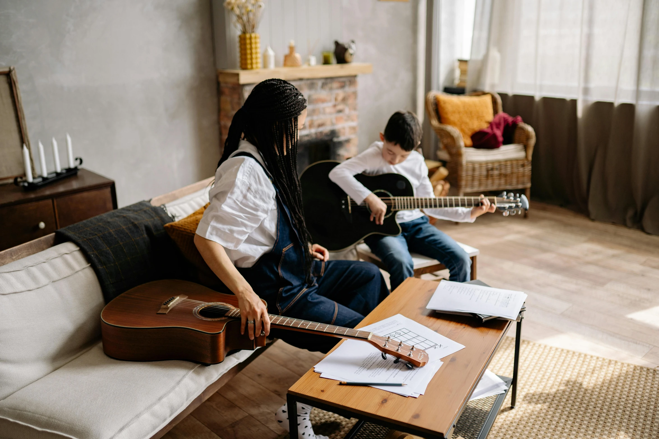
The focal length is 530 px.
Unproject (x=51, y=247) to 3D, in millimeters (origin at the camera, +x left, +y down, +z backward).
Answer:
(837, 85, -1598)

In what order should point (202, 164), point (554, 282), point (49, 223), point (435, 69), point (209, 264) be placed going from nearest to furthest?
point (209, 264), point (49, 223), point (554, 282), point (202, 164), point (435, 69)

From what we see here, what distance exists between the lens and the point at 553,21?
12.3ft

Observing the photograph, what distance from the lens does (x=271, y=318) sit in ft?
4.74

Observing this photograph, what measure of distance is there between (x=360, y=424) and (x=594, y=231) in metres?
2.55

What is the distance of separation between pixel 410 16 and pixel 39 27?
2.78 m

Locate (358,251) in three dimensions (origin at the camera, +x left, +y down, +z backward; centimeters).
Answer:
(-13, 14, -230)

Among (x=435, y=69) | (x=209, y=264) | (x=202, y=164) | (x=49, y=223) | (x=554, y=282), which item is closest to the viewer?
(x=209, y=264)

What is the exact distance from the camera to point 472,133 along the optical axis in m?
3.90

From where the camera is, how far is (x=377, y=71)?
424 cm

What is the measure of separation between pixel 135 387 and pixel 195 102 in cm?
229

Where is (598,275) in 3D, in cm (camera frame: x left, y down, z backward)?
(-144, 30, -284)

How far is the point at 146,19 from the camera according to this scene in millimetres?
2959

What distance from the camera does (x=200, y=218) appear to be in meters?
1.77

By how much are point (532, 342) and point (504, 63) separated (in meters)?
2.61

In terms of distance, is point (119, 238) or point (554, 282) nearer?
point (119, 238)

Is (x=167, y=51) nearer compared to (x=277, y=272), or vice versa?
(x=277, y=272)

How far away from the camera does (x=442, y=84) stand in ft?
14.9

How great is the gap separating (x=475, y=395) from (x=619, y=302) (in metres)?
1.28

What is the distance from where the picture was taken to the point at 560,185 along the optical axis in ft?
13.2

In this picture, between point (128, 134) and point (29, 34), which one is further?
point (128, 134)

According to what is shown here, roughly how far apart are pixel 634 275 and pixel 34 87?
3.25 meters

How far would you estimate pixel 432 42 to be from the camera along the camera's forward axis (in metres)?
4.39
